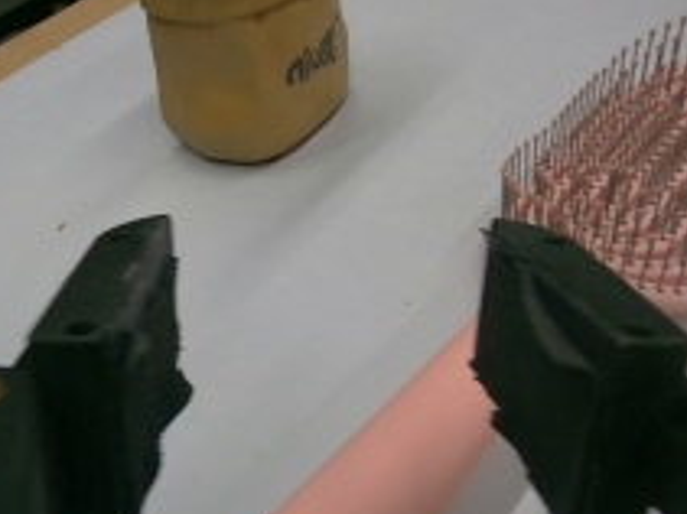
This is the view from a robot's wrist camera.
distance from the handle at (408, 463) to point (323, 105), in centimeters? Just the number.
Answer: 18.0
distance from point (568, 378) to point (564, 453), in centimeters? Just the number.
Answer: 0.9
distance from point (594, 40) to point (395, 108), in centimeters? Just the number.
Answer: 9.5
distance from point (21, 378) to point (463, 1), in centimeters? Just the number.
Answer: 34.4
Does point (594, 40) lie farther from the camera than the handle at (408, 463)?
Answer: Yes.
How far back from the lens is point (564, 453), in centimeters? Just the number.
Answer: 8.3
